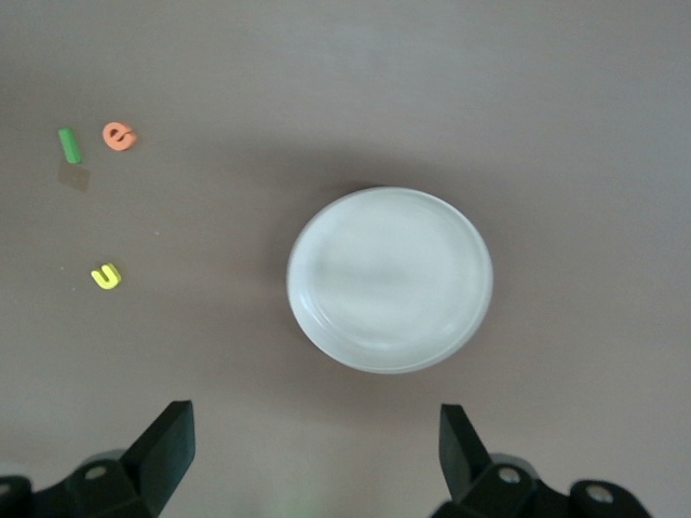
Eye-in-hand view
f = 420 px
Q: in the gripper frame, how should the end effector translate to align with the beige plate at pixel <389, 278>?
right: 55 mm; up: 11 mm
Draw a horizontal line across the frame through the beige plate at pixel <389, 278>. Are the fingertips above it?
no
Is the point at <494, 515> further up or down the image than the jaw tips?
down
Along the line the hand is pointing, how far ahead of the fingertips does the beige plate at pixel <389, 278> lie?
265 mm
